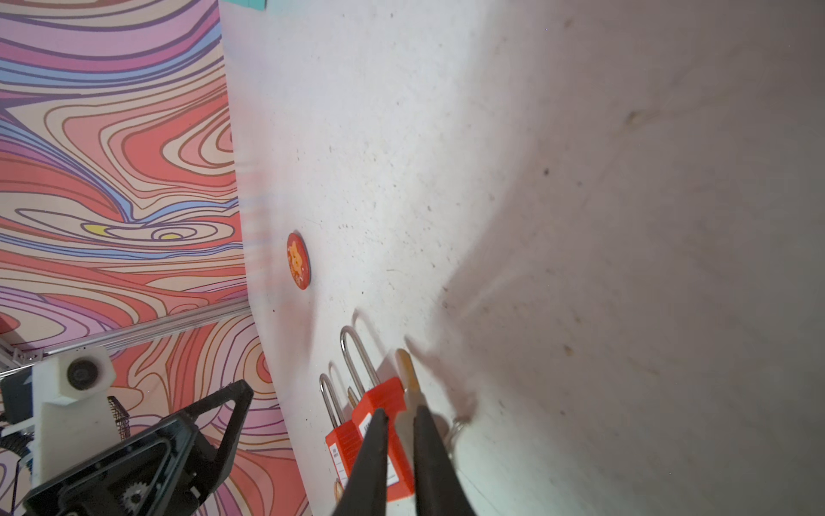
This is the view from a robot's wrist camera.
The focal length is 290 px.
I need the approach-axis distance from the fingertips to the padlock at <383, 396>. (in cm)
About 3.9 cm
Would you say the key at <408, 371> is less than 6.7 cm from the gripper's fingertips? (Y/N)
Y
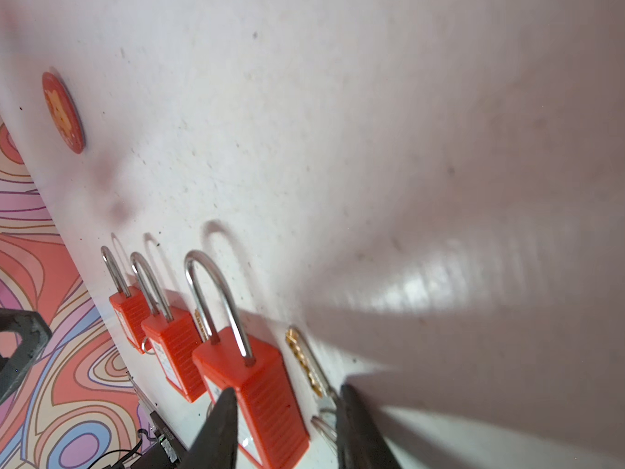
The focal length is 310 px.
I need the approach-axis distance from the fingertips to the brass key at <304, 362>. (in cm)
About 1.2 cm
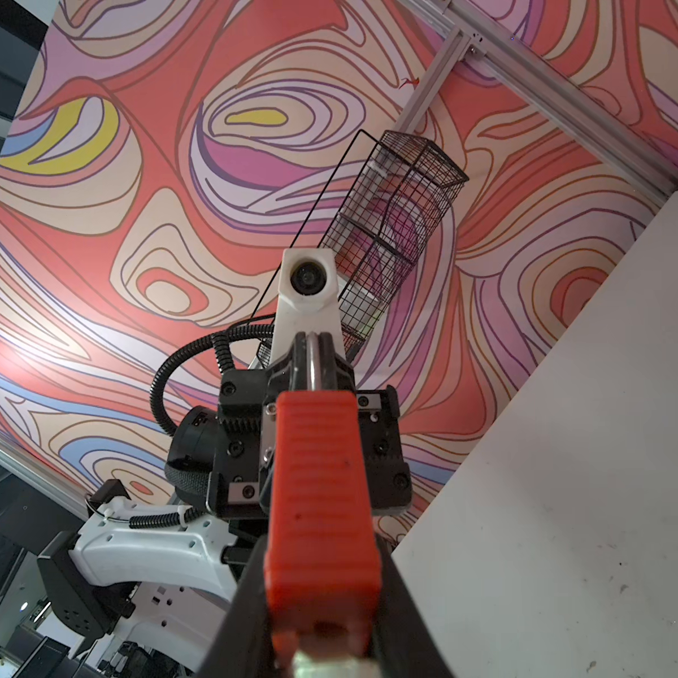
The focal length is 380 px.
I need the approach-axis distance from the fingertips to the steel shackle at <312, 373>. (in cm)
About 5.2 cm
